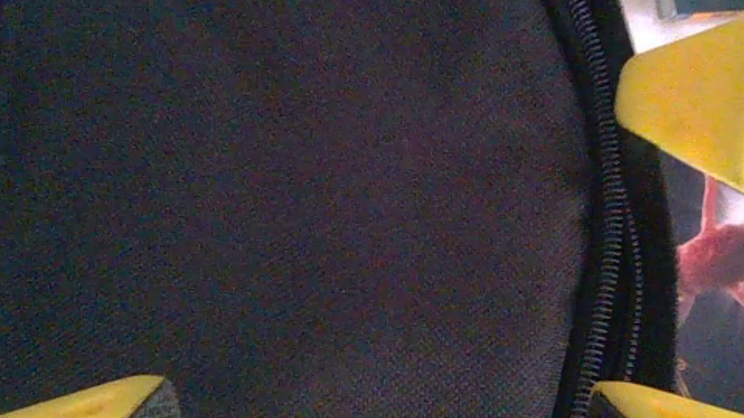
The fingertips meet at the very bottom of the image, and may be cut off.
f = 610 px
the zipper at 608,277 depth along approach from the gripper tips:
6.0cm.
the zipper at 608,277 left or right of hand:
Right.
